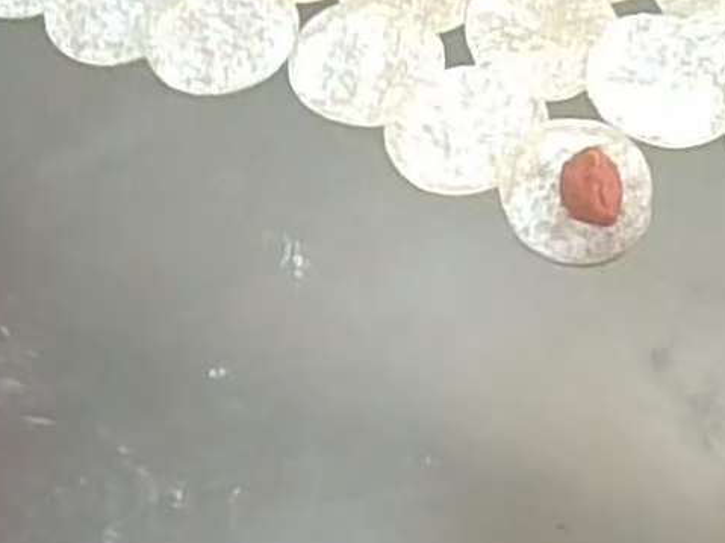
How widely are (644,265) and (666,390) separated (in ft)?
0.21

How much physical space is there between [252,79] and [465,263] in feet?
0.52

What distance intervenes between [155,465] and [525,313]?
18.8cm

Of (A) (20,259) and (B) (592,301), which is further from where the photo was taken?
(A) (20,259)

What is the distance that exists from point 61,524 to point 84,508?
12mm

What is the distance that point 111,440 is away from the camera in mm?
509

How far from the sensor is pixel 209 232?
54.9cm

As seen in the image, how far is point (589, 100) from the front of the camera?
0.55 meters

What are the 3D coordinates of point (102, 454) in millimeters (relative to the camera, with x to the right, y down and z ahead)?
(-120, 86, 507)

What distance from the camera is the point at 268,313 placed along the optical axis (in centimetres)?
52.8

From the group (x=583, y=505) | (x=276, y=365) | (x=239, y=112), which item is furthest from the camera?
(x=239, y=112)

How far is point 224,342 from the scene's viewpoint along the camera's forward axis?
20.63 inches

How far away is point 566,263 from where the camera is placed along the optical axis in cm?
51.3

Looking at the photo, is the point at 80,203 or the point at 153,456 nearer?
the point at 153,456

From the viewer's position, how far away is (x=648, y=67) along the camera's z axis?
552 millimetres

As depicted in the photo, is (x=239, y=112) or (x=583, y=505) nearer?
(x=583, y=505)

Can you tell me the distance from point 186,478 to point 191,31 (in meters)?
0.25

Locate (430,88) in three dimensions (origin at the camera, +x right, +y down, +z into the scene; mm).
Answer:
(37, -95, 565)

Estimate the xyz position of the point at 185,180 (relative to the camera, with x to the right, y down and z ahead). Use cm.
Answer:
(-8.9, -4.5, 56.3)

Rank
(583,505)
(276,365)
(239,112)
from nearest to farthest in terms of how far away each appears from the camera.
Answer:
(583,505) → (276,365) → (239,112)

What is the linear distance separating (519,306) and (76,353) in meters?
0.22

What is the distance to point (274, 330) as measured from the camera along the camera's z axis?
52.4 cm

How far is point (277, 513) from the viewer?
0.49 metres
